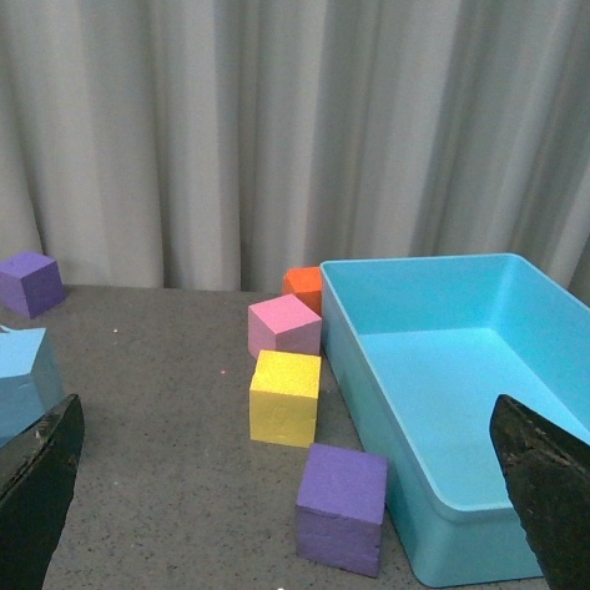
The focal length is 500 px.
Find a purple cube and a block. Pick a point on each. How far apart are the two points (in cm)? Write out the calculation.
Purple cube: at (29, 283), depth ≈ 62.3 cm
Block: at (339, 509), depth ≈ 32.7 cm
Offset in the image plane ≈ 36.5 cm
Depth offset = 62.3 - 32.7 = 29.6 cm
Distance = √(offset in the image plane² + depth offset²) = √(36.5² + 29.6²) = 47.0 cm
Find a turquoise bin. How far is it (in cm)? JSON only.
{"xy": [428, 337], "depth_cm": 60.1}
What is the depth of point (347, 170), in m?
0.675
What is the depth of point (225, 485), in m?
0.416
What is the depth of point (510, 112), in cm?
59.1
